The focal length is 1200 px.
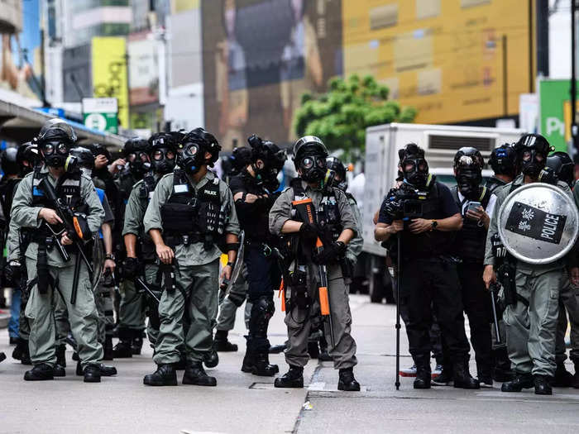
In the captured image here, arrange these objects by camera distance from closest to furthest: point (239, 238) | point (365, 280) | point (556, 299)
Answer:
point (556, 299) < point (239, 238) < point (365, 280)

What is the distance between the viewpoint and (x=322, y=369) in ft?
36.8

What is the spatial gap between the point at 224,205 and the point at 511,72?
64541 mm

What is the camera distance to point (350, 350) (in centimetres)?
948

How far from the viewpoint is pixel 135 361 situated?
11516mm

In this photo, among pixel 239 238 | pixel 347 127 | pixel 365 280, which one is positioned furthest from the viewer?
pixel 347 127

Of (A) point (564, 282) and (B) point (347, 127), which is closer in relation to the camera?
(A) point (564, 282)

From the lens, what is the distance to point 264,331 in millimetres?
10508

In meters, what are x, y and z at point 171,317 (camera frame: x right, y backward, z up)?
(-0.95, -9.63, -0.81)

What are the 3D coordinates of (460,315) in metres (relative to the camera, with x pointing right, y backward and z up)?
(1.39, -9.79, -0.80)

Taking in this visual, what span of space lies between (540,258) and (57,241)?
390 centimetres

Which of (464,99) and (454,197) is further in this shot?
(464,99)

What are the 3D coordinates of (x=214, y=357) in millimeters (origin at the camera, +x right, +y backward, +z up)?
(-679, -10898, -1276)

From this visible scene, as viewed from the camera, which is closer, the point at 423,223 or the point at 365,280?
the point at 423,223

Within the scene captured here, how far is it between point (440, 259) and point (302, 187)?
1.27 m

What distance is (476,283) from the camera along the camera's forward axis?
1005 centimetres

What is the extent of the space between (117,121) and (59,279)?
827 inches

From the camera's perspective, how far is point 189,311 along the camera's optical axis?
9875mm

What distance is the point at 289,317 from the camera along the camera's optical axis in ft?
31.8

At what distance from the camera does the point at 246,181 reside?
1080cm

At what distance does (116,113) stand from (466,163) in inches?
839

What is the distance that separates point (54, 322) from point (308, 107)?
7008cm

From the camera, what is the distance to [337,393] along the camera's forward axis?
9.41 meters
